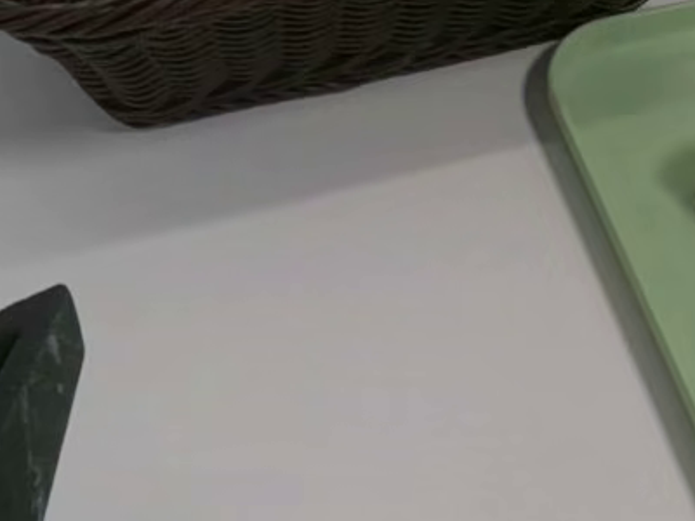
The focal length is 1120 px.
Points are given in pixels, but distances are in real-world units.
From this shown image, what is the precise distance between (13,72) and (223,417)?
0.600 ft

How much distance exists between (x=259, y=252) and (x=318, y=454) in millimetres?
84

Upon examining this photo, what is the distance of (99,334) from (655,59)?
0.807ft

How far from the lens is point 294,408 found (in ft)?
1.250

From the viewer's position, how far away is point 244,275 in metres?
0.412

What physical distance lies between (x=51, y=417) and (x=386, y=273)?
300 millimetres

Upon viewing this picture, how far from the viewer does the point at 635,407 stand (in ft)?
1.237

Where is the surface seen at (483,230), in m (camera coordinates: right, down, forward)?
(0.052, -0.011, 0.420)

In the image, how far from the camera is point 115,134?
0.450m

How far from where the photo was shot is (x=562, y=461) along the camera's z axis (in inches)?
14.44

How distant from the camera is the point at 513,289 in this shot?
15.94 inches

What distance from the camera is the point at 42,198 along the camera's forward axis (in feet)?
1.424

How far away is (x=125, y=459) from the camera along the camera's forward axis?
14.70 inches

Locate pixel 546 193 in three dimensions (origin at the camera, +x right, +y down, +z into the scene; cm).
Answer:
(7.6, -2.5, 42.8)

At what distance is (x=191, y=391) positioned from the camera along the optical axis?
0.387 m

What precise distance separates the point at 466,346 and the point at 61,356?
284 millimetres

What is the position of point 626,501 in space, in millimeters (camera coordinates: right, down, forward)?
(92, 79, 358)
